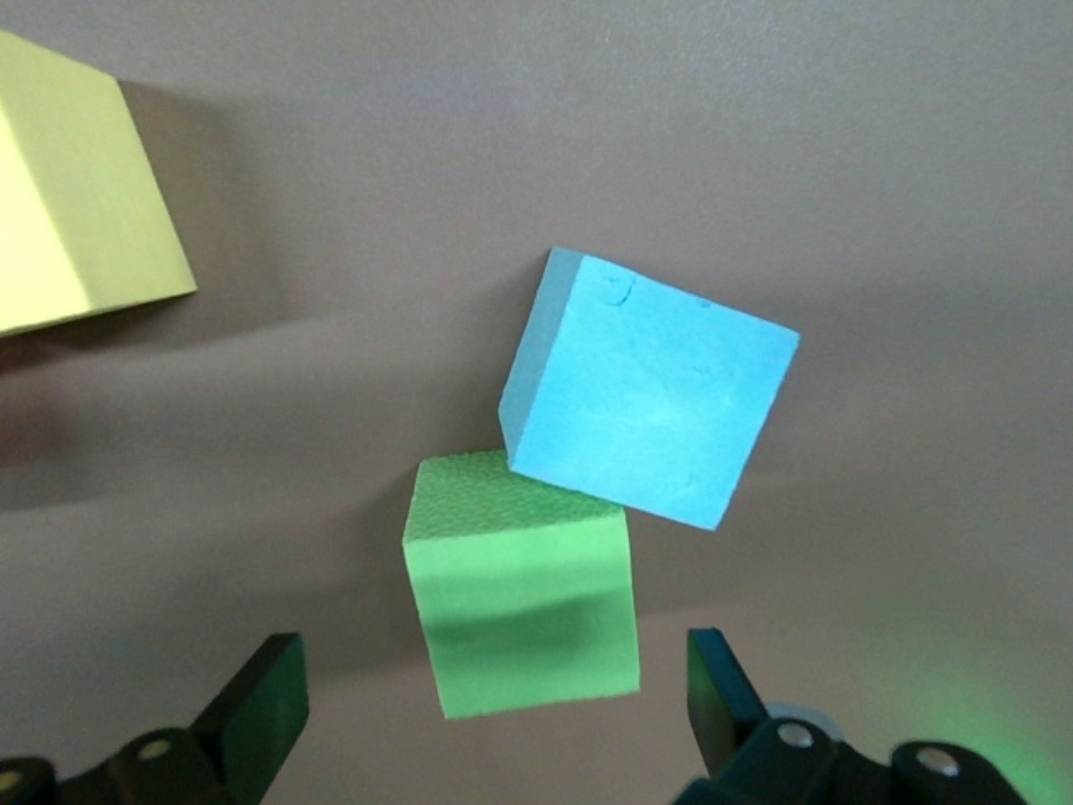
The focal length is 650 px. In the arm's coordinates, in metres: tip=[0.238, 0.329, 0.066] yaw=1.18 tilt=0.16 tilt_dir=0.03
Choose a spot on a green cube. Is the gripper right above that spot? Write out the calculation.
Green cube: at (522, 587)
Spot straight below the gripper: (497, 617)
Error right in the picture ≈ 0.006 m
Error up in the picture ≈ 0.008 m
Picture right, in the arm's axes = (cos(yaw), sin(yaw)) = (cos(1.18), sin(1.18)) = (0.381, 0.925)
Picture up, in the arm's axes = (-sin(yaw), cos(yaw)) = (-0.925, 0.381)
Move = error right * picture right + error up * picture up = 0.006 * (0.381, 0.925) + 0.008 * (-0.925, 0.381) = (-0.005, 0.009) m
New position = tip + move = (0.238, 0.329) + (-0.005, 0.009) = (0.233, 0.338) m
Distance to move = sqrt((-0.005)^2 + 0.009^2) = 0.010 m
Lined up (within 0.02 m)? 0.010 < 0.02, so yes
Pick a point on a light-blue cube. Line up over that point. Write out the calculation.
Light-blue cube: at (653, 386)
Spot straight below the gripper: (497, 617)
Error right in the picture ≈ 0.041 m
Error up in the picture ≈ 0.061 m
Picture right, in the arm's axes = (cos(yaw), sin(yaw)) = (cos(1.18), sin(1.18)) = (0.381, 0.925)
Picture up, in the arm's axes = (-sin(yaw), cos(yaw)) = (-0.925, 0.381)
Move = error right * picture right + error up * picture up = 0.041 * (0.381, 0.925) + 0.061 * (-0.925, 0.381) = (-0.041, 0.061) m
New position = tip + move = (0.238, 0.329) + (-0.041, 0.061) = (0.197, 0.390) m
Distance to move = sqrt((-0.041)^2 + 0.061^2) = 0.073 m
Lined up already (within 0.02 m)? 0.073 >= 0.02, so no
